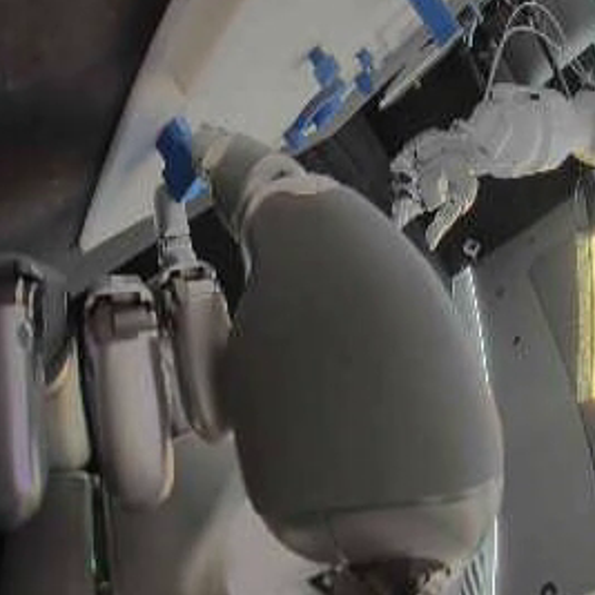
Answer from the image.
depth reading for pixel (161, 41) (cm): 7.4
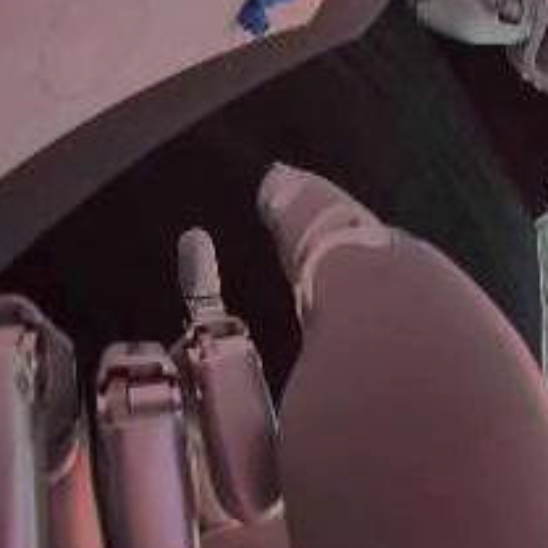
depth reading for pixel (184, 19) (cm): 20.7
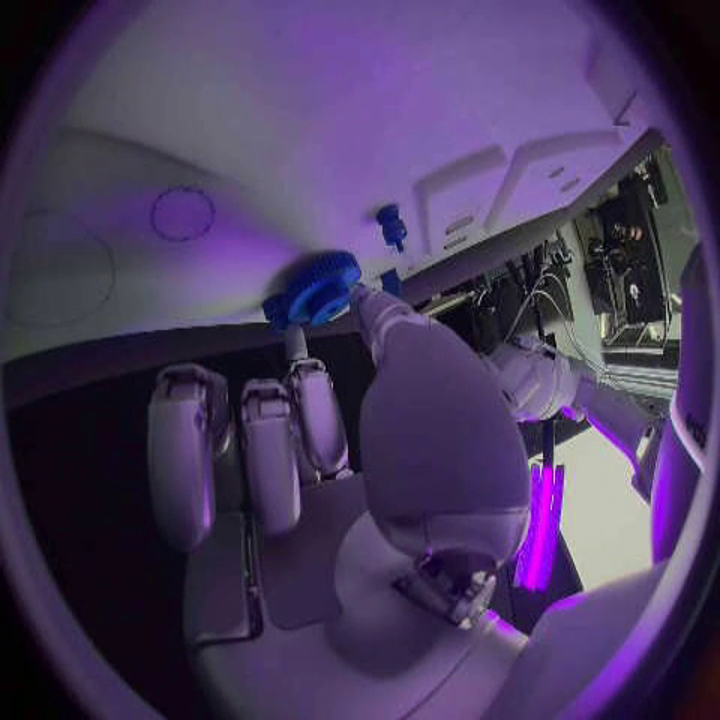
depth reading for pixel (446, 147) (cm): 6.6
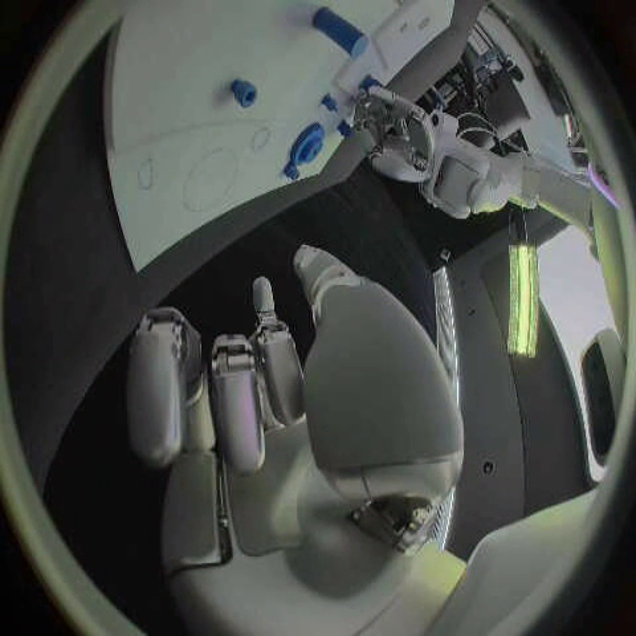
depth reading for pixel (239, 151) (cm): 14.0
